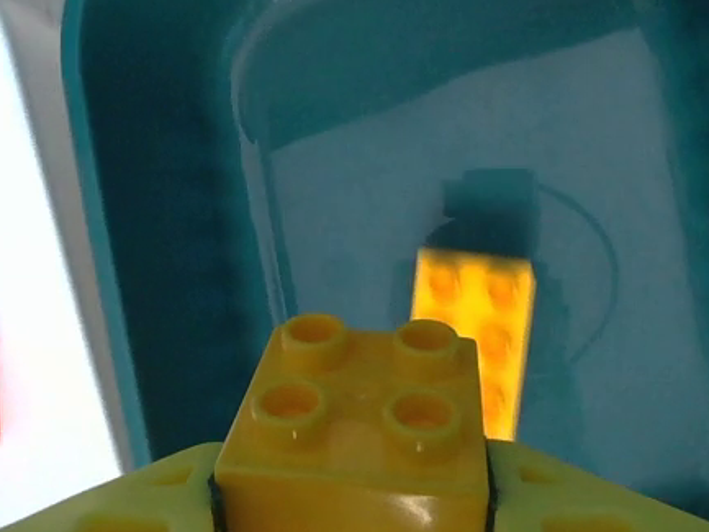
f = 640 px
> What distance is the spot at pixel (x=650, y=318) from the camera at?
Approx. 188 millimetres
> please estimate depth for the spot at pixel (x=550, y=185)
Approx. 190 millimetres
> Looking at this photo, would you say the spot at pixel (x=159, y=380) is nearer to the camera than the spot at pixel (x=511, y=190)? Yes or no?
Yes
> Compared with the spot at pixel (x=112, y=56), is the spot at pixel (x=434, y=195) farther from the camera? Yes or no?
Yes
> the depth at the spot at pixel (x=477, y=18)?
Approx. 189 millimetres
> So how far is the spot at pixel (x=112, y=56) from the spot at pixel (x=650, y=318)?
Approx. 166 millimetres
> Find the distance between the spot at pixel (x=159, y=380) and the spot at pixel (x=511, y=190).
Approx. 114 millimetres
